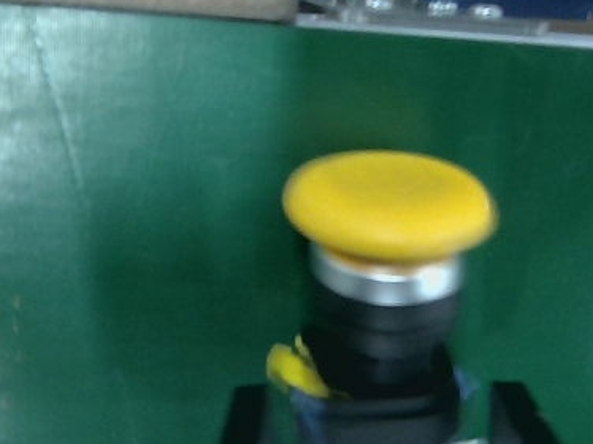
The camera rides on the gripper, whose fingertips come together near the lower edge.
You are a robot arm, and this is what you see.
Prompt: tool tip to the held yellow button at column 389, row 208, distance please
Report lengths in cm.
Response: 5.8 centimetres.

